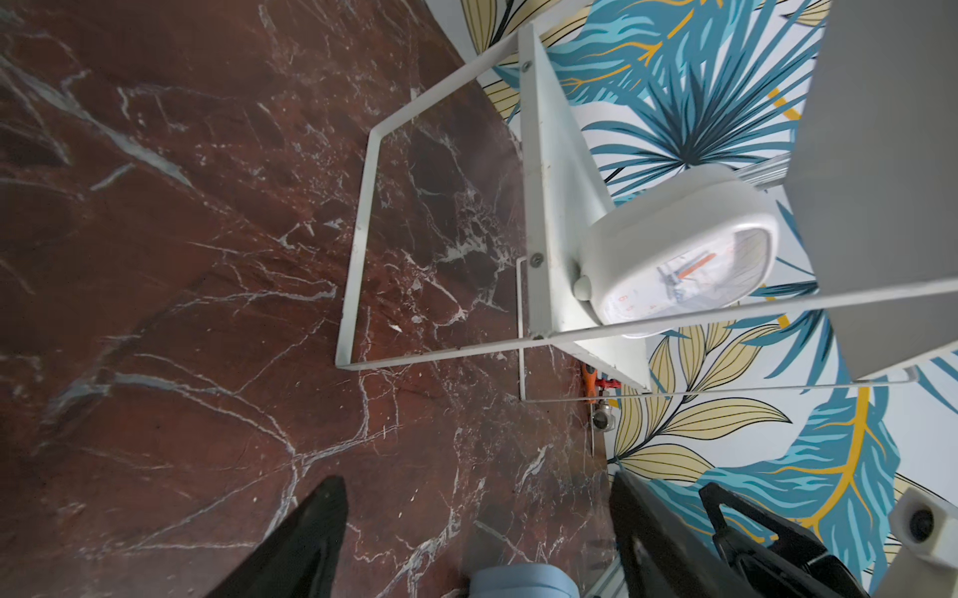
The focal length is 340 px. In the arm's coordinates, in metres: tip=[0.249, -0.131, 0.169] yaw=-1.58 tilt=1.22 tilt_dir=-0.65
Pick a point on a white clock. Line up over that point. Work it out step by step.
White clock: pixel (680, 252)
Going straight down, the gripper lands at: (218, 467)
Error right in the picture ≈ 0.071 m
Error up in the picture ≈ 0.086 m
Picture right, in the arm's axes = (cos(yaw), sin(yaw)) = (cos(-1.58), sin(-1.58)) = (-0.009, -1.000)
Picture up, in the arm's axes = (-sin(yaw), cos(yaw)) = (1.000, -0.009)
Move = error right × picture right + error up × picture up = 0.071 × (-0.009, -1.000) + 0.086 × (1.000, -0.009) = (0.085, -0.072) m
Goal = tip + move = (0.249, -0.131) + (0.085, -0.072) = (0.334, -0.203) m
Distance to move = √(0.085² + (-0.072)²) = 0.111 m
Lined up already (within 0.02 m)? 0.111 ≥ 0.02, so no
